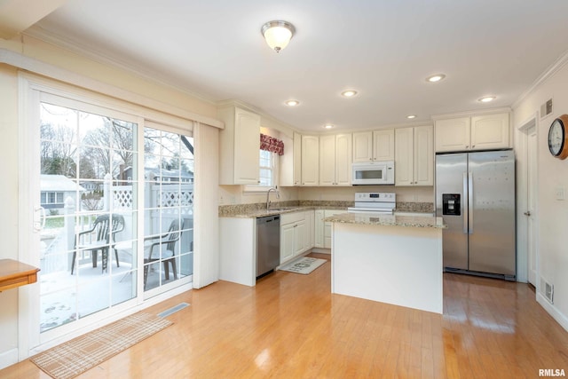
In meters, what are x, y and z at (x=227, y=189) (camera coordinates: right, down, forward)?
(-0.82, 0.00, 3.90)

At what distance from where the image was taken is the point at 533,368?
1.88m

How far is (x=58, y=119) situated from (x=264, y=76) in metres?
1.86

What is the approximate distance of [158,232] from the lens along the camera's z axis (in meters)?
3.05

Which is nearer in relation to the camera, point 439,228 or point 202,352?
point 202,352

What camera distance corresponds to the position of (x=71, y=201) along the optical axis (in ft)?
7.41

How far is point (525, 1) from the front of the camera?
1.69 m

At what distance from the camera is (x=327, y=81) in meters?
2.97

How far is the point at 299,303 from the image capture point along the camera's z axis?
2.96 m

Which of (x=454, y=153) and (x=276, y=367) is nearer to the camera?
(x=276, y=367)

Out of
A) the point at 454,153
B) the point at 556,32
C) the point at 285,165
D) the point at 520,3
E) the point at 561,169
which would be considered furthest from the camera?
the point at 285,165

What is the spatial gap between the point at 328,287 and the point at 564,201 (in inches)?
98.6

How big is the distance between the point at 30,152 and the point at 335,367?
2.72 m

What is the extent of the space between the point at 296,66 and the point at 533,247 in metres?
3.70

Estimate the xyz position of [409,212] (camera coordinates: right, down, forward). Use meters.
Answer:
(2.22, 0.41, 4.77)

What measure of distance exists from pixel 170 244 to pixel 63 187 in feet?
4.20

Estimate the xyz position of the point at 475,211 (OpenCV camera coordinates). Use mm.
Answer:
(2746, 319, 3869)

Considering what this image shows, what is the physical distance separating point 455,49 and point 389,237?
1886mm

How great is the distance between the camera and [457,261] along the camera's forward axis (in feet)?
13.1

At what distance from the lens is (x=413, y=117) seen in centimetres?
441

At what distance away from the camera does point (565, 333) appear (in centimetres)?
233

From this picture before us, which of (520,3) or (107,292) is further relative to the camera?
(107,292)

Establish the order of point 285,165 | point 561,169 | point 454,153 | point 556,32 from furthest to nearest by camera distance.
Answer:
point 285,165 → point 454,153 → point 561,169 → point 556,32
